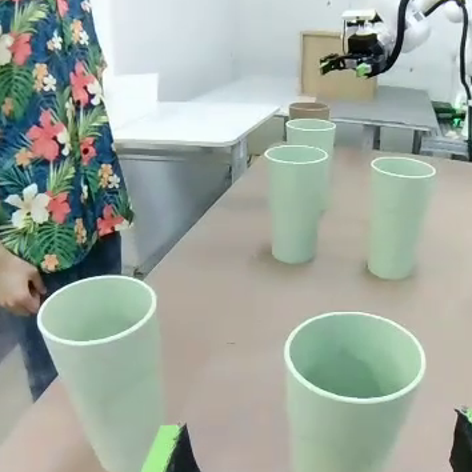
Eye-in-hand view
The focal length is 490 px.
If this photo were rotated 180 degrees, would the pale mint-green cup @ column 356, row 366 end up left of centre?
Yes.
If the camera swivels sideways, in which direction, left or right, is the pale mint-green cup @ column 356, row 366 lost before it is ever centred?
Left.
